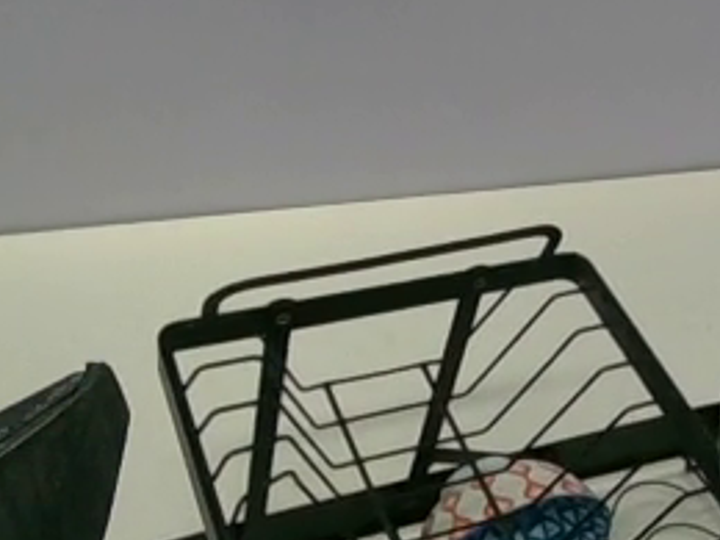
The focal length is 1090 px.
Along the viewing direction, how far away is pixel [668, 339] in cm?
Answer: I'd estimate 83.4 cm.
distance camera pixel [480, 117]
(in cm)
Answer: About 87.4 cm from the camera.
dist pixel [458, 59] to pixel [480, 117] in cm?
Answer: My estimate is 6.5 cm.
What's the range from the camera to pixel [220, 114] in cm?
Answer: Roughly 79.9 cm from the viewpoint.
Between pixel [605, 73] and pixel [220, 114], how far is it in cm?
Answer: Estimated: 31.6 cm.
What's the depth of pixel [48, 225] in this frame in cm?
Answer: Its depth is about 82.9 cm.
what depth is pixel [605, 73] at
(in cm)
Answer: 87.8 cm, roughly.
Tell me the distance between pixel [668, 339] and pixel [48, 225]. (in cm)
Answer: Around 48.0 cm.
